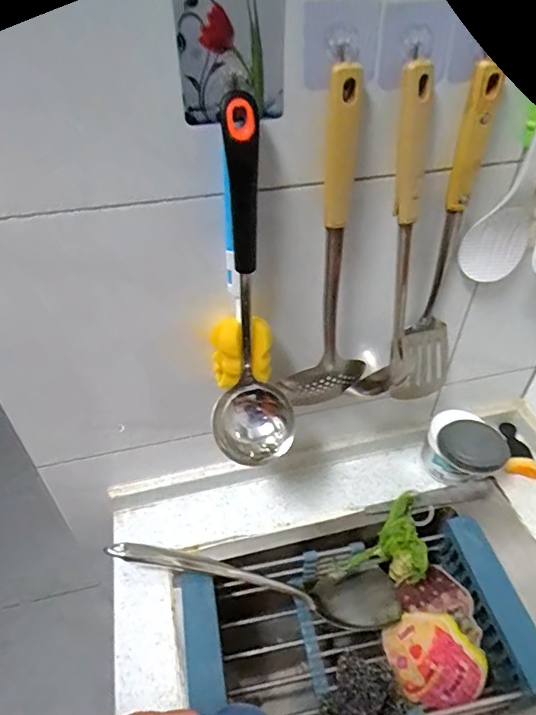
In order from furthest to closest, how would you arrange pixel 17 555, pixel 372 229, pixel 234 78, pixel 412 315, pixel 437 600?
pixel 17 555 > pixel 437 600 > pixel 412 315 > pixel 372 229 > pixel 234 78

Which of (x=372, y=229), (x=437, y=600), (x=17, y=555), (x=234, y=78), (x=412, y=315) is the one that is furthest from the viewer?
(x=17, y=555)

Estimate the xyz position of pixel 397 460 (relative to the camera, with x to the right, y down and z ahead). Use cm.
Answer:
(18.7, 14.7, 69.4)

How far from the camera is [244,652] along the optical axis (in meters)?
0.59

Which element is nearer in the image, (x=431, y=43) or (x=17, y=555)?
(x=431, y=43)

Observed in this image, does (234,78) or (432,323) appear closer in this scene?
(234,78)

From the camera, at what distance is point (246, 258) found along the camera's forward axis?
40.1 cm

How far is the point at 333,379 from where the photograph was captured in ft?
1.68

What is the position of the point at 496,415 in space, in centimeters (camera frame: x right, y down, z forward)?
(34.6, 8.8, 73.3)

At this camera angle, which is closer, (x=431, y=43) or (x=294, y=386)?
(x=431, y=43)

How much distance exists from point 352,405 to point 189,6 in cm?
46.8

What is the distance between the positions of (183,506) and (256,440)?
0.726ft

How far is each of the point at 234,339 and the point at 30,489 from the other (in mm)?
1308

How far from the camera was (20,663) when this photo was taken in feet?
4.17

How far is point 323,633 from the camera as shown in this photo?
60.3cm

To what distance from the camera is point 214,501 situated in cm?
63.9

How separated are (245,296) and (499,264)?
0.28 meters

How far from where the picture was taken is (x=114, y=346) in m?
0.59

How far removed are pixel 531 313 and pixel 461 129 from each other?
29.4cm

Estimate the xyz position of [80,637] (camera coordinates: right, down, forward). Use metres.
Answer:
(-0.511, 0.762, 1.314)

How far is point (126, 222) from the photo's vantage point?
0.40 metres

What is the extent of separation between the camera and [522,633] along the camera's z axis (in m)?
0.54

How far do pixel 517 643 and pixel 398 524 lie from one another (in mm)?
174
